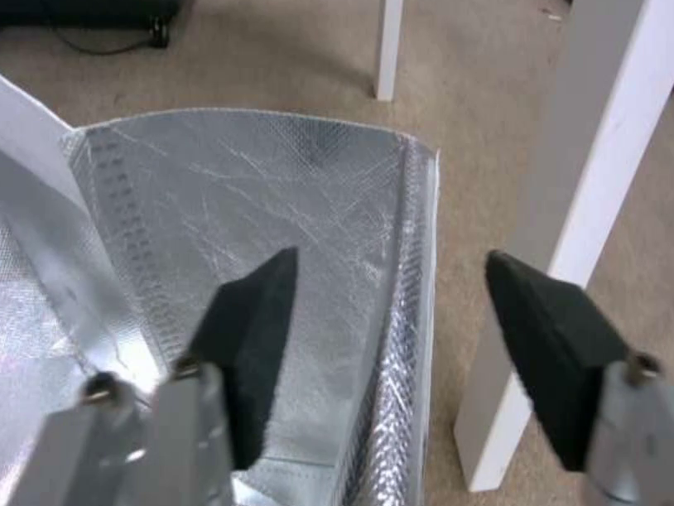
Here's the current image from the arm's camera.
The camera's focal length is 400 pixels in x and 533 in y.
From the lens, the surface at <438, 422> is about 37 centimeters away.
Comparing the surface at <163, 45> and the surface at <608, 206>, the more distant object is the surface at <163, 45>.
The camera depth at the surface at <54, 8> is 78 centimeters.
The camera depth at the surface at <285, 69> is 81 centimeters.
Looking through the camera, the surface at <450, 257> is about 50 centimeters away.
